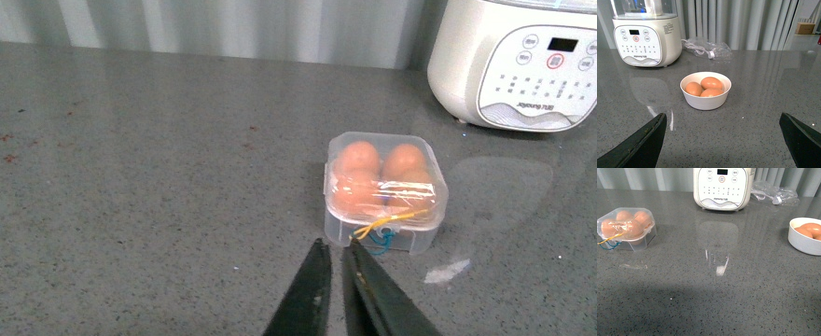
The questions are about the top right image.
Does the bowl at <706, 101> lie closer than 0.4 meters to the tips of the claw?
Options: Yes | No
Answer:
Yes
